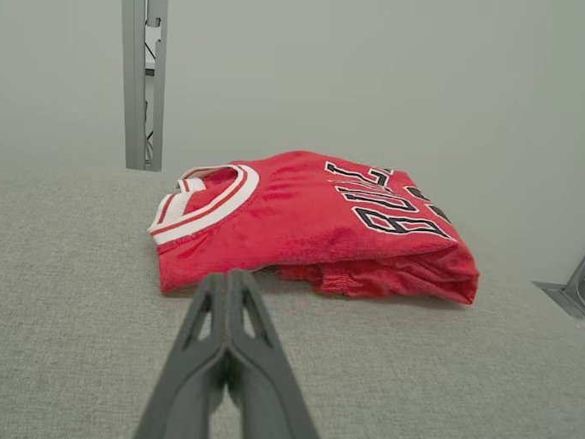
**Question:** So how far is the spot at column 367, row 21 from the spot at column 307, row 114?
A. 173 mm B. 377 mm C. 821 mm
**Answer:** A

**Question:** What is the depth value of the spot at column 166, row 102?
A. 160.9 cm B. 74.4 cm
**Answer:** B

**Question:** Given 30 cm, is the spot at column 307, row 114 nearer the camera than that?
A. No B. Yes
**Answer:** A

